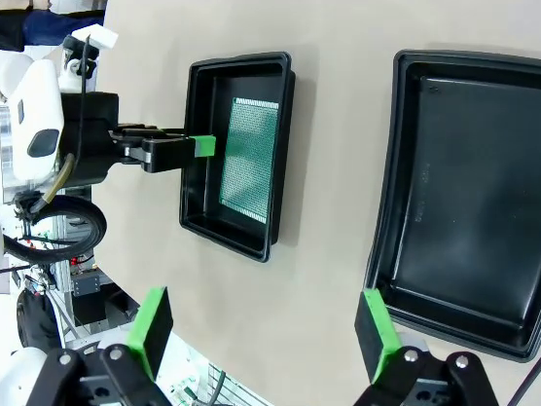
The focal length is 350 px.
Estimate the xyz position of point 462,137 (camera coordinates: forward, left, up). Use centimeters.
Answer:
(21.9, -13.7, 4.6)

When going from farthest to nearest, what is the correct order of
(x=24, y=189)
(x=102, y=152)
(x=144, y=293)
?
(x=144, y=293) > (x=102, y=152) > (x=24, y=189)

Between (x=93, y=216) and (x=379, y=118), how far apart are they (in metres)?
0.284

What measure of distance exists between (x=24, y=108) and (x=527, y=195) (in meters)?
0.359

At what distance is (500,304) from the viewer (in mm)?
206

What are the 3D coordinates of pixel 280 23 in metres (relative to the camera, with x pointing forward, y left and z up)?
(0.313, -0.011, 0.177)

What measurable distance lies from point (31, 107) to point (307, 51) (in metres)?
0.237

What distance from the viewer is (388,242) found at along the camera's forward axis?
0.797ft

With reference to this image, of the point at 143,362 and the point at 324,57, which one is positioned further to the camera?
the point at 324,57

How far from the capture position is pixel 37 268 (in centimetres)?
167.9

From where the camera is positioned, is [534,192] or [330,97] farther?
[330,97]

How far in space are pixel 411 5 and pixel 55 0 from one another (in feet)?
11.180

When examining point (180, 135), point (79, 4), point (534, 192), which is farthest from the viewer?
point (79, 4)

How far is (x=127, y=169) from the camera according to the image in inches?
21.34

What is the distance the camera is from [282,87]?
0.285 meters

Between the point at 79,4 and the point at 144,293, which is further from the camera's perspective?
the point at 79,4

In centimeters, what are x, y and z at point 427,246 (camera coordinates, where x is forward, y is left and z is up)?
(24.3, -11.8, -3.3)

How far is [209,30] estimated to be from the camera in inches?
14.98

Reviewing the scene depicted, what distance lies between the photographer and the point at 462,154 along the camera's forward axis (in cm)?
22.0

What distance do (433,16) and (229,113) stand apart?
0.767ft

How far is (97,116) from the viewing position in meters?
0.277

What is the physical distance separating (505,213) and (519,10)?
0.147 meters

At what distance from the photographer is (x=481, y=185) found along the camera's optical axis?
0.213 meters
